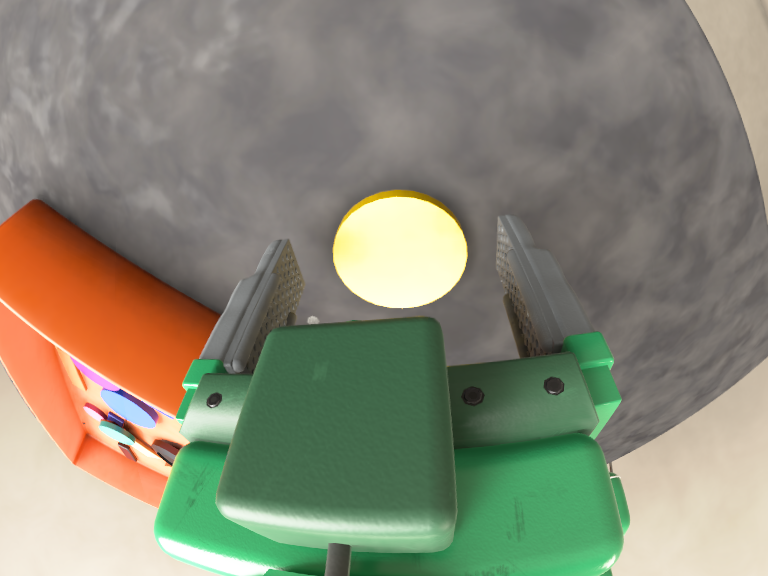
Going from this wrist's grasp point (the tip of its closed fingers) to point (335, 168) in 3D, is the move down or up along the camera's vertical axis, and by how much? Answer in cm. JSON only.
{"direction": "up", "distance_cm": 4.3}

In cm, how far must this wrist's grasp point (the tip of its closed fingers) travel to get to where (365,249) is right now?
3.1

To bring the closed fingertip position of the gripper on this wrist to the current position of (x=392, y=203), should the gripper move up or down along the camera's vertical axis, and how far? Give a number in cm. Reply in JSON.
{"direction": "up", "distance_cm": 2.5}

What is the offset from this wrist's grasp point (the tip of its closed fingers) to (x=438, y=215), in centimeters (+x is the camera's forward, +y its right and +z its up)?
(1.2, 2.3, 2.0)

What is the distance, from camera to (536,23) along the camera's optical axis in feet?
0.362

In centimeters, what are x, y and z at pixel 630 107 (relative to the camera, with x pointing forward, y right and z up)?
(12.8, 12.8, 9.4)

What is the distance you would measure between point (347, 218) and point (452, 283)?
7.1 centimetres

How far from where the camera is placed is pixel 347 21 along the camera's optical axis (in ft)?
0.385

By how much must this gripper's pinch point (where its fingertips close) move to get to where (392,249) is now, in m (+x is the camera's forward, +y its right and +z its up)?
(0.026, 0.000, 0.004)

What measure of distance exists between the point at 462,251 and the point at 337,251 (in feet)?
0.224

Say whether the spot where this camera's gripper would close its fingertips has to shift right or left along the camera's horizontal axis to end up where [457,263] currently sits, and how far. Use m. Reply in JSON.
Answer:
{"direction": "right", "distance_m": 0.036}

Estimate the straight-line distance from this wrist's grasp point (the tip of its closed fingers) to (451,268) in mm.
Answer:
47

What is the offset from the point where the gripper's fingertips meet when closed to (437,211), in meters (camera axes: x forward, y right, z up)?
(0.010, 0.022, 0.021)

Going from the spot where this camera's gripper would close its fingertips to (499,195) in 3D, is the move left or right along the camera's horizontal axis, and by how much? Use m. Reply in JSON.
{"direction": "right", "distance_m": 0.056}

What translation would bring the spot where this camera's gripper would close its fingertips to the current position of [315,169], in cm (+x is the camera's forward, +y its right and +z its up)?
(0.7, -4.0, 4.3)

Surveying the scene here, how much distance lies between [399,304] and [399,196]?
0.071 meters

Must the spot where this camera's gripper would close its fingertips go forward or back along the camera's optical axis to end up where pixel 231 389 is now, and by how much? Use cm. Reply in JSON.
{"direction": "back", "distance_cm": 8.1}

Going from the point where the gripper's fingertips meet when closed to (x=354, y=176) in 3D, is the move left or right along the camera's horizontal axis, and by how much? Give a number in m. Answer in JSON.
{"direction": "left", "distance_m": 0.020}

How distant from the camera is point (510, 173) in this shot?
0.160 m

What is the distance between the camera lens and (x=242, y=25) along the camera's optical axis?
0.116 metres
